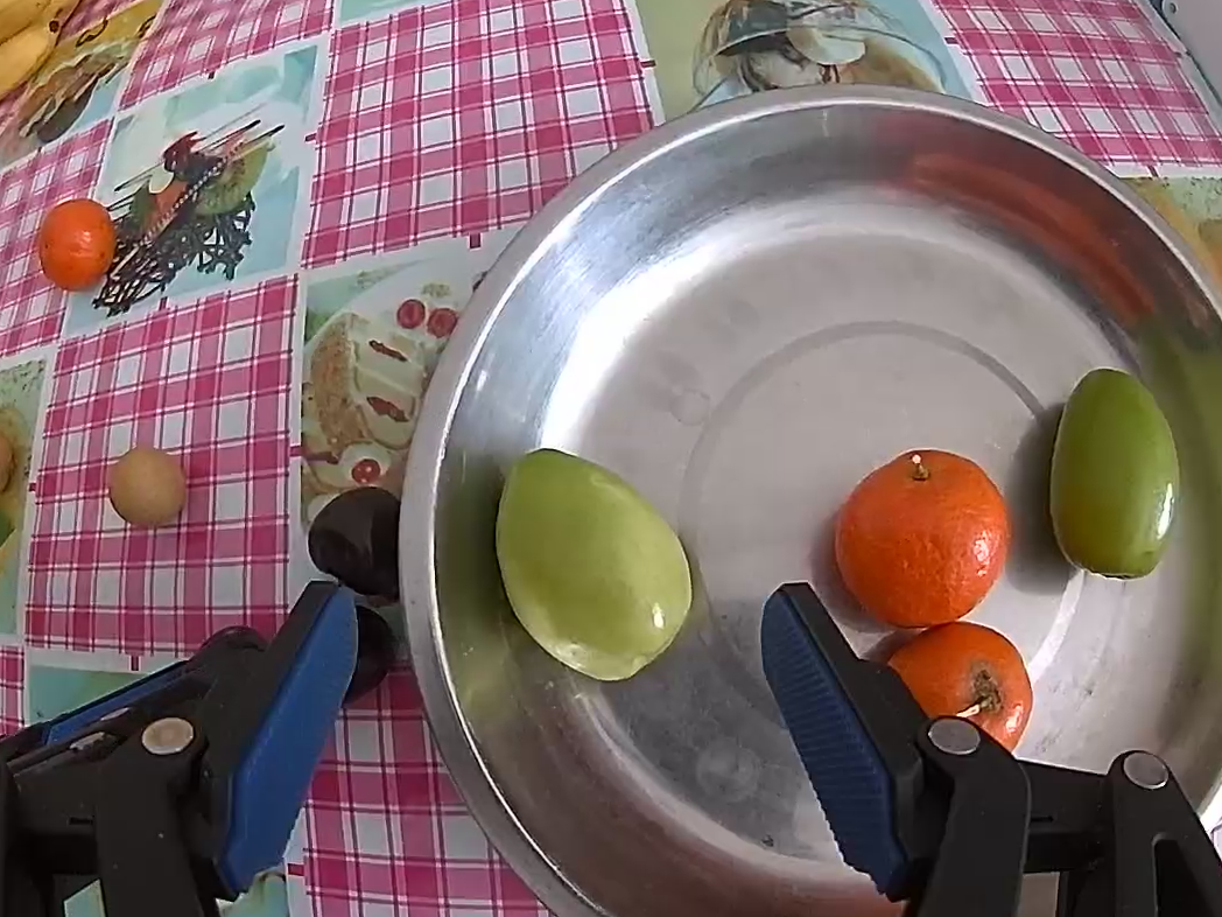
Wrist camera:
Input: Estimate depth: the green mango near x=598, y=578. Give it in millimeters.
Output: approx. 145 mm
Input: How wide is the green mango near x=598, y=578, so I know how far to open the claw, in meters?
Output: approx. 0.051 m
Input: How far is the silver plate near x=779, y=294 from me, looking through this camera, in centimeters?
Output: approx. 19.3 cm
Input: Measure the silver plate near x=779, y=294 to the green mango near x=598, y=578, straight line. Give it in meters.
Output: approx. 0.099 m
